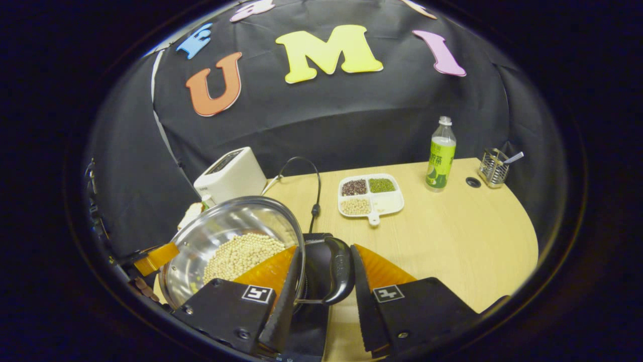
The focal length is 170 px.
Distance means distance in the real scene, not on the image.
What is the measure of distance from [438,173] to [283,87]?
58.9 centimetres

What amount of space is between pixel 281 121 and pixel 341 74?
0.303 metres

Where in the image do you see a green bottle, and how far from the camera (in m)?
[441,156], 0.294 m

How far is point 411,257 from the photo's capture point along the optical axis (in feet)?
0.780

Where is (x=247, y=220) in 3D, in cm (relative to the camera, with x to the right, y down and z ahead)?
(-12.2, 6.5, 23.6)

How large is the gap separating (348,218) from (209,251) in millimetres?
301

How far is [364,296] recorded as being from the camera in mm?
65

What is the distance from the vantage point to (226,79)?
1.337 feet

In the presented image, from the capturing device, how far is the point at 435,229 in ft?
0.886

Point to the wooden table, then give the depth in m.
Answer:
(451, 241), 0.229 m

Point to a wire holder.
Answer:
(495, 167)

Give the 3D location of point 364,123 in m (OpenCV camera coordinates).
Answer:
(0.155, -0.255, 0.535)

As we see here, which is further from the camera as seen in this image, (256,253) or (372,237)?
(372,237)

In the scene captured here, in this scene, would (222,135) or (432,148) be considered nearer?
(432,148)

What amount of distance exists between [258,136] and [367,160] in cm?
45.0

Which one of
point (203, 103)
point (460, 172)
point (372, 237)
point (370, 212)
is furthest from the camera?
point (203, 103)

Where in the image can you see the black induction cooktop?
(314,312)

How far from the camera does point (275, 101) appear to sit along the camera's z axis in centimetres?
50.6

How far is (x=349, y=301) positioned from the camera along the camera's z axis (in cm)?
19.3

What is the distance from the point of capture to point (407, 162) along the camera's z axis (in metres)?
0.610

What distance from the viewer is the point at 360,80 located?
445 mm
